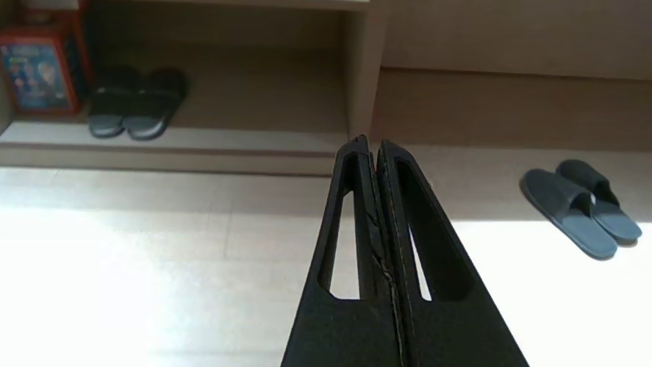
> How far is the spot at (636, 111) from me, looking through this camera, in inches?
Approx. 56.3in.
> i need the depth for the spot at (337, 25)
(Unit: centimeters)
Approx. 138.8cm.
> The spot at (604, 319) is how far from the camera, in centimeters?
Approx. 89.8cm.
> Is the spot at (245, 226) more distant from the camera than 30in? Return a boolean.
True
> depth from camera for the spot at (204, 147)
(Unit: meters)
Approx. 1.079m.
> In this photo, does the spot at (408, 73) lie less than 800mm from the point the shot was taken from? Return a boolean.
False
